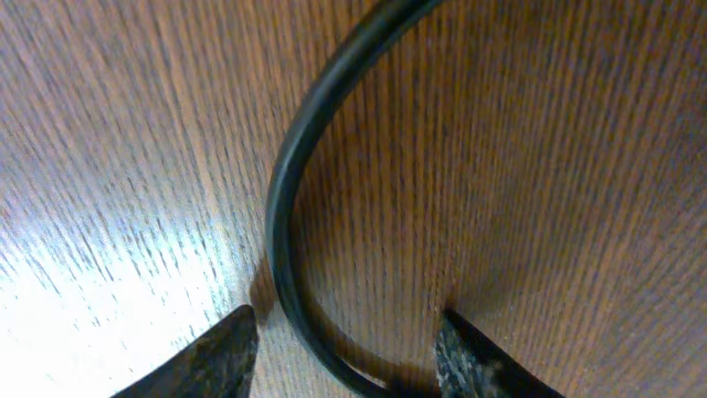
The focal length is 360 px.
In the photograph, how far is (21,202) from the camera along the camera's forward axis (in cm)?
8.6

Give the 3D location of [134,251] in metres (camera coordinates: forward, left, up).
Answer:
(0.092, 0.057, -0.013)

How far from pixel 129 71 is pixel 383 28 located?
5.1cm

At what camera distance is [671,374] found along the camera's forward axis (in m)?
0.106

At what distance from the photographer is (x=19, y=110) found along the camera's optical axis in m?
0.075

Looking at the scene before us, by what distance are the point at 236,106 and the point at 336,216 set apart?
0.032 m

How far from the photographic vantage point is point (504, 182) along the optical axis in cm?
7.8

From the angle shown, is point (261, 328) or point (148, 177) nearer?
point (148, 177)

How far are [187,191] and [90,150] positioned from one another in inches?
0.88

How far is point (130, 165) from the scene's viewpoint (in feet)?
0.264

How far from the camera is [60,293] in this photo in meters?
0.100

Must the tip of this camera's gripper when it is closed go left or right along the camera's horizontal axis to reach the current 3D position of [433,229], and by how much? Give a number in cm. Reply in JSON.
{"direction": "right", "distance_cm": 2.0}

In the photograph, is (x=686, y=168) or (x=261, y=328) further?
(x=261, y=328)

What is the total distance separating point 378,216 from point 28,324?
0.112 meters

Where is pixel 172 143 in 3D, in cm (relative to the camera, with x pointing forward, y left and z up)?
(7.8, 3.9, 1.2)

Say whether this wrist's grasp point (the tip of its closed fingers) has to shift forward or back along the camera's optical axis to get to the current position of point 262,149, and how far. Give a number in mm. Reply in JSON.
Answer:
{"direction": "back", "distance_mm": 18}

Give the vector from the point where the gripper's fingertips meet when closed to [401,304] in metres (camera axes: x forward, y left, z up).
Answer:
(0.001, -0.014, 0.006)

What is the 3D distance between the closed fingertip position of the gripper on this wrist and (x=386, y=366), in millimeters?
24

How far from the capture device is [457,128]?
0.239ft

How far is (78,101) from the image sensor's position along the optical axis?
74 mm

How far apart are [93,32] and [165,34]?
14 millimetres

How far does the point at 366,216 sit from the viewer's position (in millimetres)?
84

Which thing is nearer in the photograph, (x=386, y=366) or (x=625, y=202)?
(x=625, y=202)

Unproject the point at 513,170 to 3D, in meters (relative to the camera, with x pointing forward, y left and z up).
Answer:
(0.077, -0.034, 0.006)

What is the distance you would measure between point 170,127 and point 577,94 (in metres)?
0.083
